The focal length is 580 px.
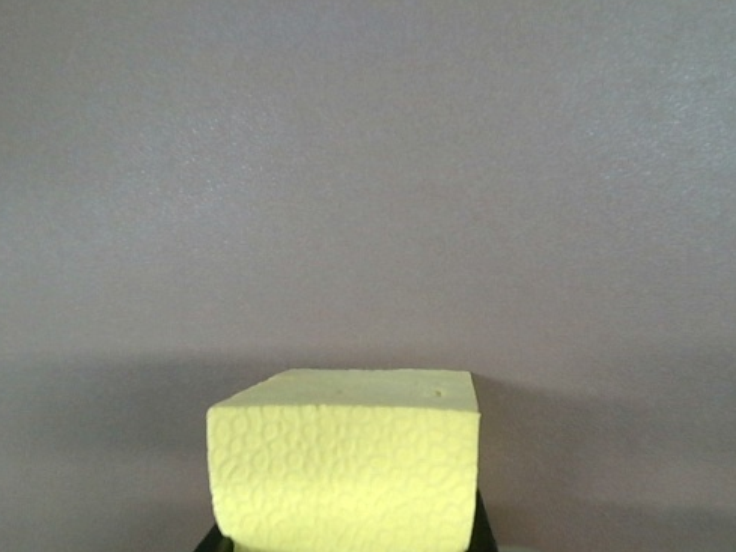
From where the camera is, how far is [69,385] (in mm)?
210

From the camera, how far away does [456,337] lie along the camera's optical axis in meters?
0.178

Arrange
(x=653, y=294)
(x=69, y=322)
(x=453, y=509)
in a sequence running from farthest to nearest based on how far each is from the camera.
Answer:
(x=69, y=322), (x=653, y=294), (x=453, y=509)

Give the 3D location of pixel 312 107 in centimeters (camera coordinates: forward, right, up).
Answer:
(18.6, -1.7, 5.3)

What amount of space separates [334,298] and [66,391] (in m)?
0.106

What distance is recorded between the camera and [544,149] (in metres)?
0.171

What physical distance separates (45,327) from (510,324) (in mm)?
162

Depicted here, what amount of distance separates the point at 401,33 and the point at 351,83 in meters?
0.021

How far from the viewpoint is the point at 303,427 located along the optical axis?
118mm

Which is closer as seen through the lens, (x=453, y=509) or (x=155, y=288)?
(x=453, y=509)

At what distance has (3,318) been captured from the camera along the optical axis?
0.215m

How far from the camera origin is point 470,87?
17.5 centimetres

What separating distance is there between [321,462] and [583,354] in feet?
0.301

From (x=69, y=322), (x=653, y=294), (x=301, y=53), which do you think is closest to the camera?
(x=653, y=294)

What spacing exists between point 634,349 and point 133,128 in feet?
0.575

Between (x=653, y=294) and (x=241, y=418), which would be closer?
(x=241, y=418)

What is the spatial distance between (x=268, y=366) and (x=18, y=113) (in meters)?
0.125

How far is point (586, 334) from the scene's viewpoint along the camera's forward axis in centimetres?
16.9

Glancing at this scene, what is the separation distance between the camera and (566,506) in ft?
0.565

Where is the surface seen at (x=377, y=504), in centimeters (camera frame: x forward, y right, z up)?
(11.5, 0.2, -4.6)

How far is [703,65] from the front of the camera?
160 mm

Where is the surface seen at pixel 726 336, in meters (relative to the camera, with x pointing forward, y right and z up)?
(0.161, 0.103, -0.017)

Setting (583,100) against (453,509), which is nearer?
(453,509)
